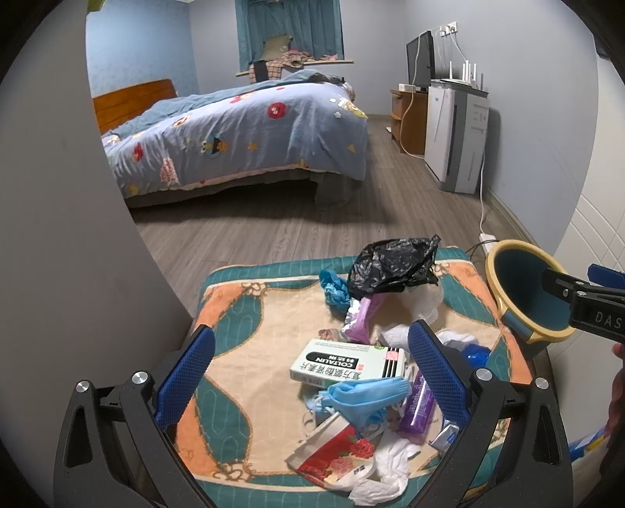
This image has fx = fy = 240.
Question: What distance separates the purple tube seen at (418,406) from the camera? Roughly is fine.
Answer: 9 inches or so.

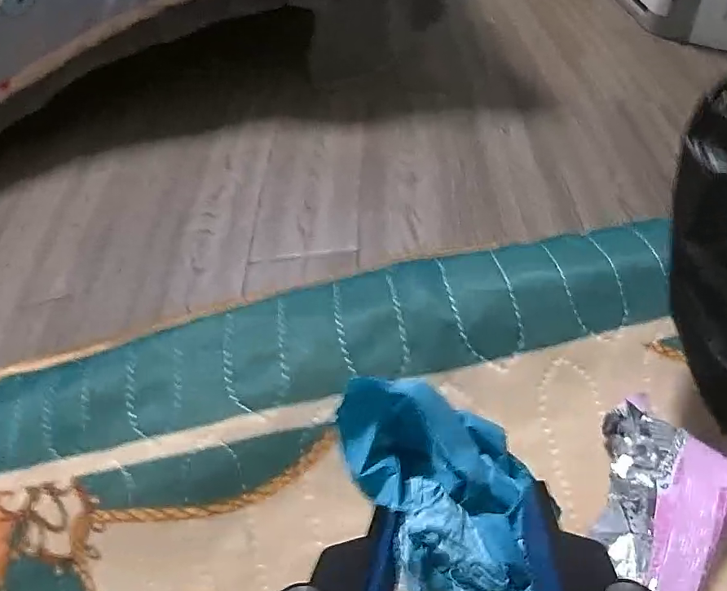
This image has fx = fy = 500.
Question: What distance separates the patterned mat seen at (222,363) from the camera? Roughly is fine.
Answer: 6 inches or so.

